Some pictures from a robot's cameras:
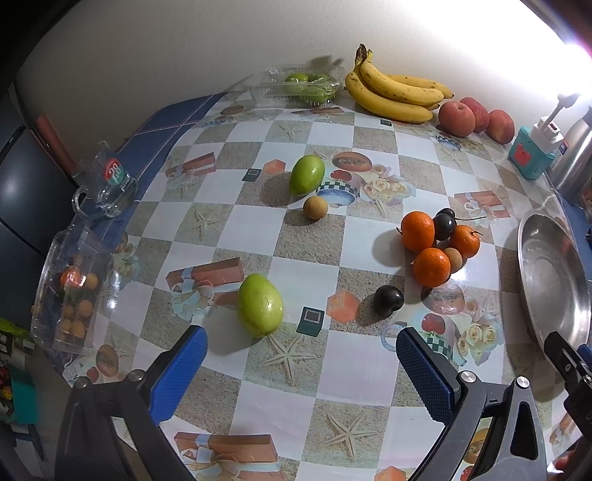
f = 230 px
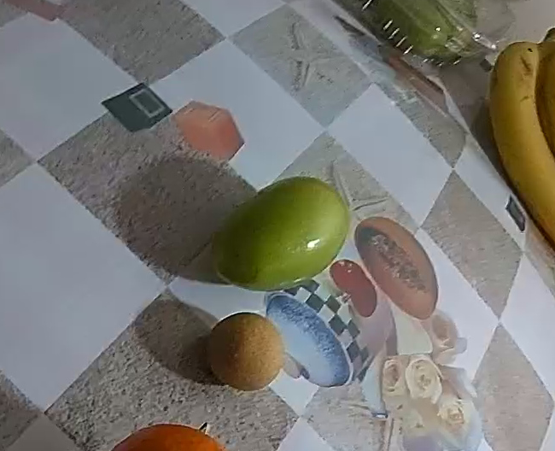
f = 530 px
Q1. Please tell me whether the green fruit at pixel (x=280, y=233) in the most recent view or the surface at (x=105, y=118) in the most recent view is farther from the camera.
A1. surface at (x=105, y=118) in the most recent view

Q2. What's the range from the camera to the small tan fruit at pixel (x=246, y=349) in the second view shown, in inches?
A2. 6.2

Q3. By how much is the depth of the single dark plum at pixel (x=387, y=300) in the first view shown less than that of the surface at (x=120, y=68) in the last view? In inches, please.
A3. 1.4

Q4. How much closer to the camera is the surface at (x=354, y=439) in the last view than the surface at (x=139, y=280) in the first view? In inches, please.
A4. 1.7

